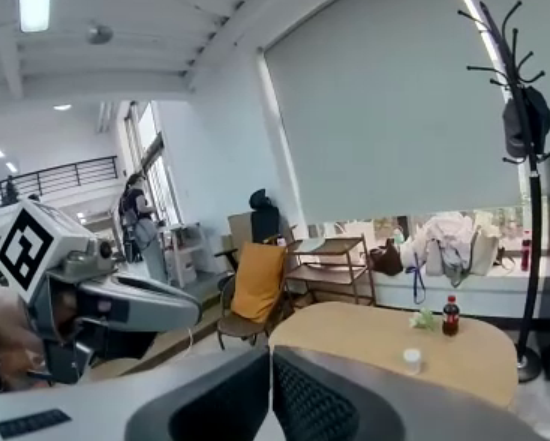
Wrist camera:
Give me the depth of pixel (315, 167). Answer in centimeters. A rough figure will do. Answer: About 199 centimeters.
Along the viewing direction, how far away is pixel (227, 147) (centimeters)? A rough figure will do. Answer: Maybe 245 centimeters.
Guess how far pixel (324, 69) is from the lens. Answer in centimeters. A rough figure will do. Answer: 168 centimeters or so.
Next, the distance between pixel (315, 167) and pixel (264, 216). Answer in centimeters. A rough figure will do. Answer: Around 65 centimeters, point to point.
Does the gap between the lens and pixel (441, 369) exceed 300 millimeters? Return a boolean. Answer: True
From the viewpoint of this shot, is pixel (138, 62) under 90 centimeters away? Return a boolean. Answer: False
